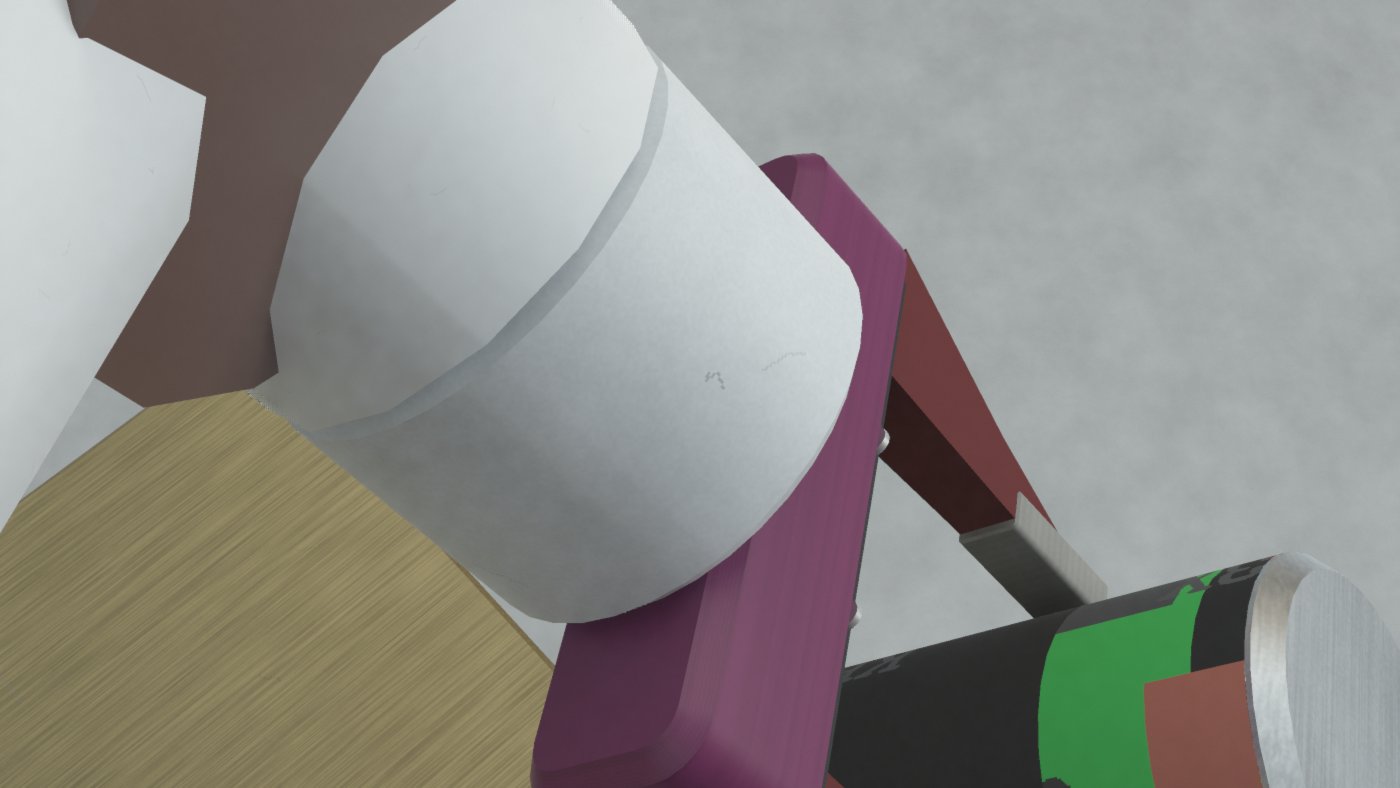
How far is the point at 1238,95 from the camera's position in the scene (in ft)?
5.197

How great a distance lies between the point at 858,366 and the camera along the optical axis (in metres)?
0.311

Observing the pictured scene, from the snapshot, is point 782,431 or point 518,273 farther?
point 782,431

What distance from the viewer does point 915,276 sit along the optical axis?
1.160ft

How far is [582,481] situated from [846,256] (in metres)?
0.082

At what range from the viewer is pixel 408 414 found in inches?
9.70

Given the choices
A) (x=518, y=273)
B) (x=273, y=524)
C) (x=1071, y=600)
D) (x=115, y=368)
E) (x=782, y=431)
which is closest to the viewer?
(x=115, y=368)

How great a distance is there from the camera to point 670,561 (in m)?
0.263

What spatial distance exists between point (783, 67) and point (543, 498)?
4.500ft

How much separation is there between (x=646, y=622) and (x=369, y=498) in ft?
1.148

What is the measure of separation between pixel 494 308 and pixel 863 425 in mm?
87

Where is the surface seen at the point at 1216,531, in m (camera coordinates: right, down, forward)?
(0.373, 0.099, 1.420)

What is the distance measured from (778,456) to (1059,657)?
98 millimetres

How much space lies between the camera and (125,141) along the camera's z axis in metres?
0.183

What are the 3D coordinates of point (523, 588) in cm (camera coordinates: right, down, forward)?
(-2.5, 2.7, 27.3)

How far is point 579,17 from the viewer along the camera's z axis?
0.245 meters

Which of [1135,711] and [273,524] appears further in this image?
[273,524]

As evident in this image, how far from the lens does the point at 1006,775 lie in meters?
0.330

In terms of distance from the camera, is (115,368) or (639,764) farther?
(639,764)

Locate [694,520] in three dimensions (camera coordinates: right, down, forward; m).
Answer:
(-0.001, 0.017, 0.260)

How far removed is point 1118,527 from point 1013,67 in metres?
0.404

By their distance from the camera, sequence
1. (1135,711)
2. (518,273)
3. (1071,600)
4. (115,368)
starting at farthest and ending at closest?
(1071,600)
(1135,711)
(518,273)
(115,368)

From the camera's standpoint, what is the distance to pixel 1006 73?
5.226 feet
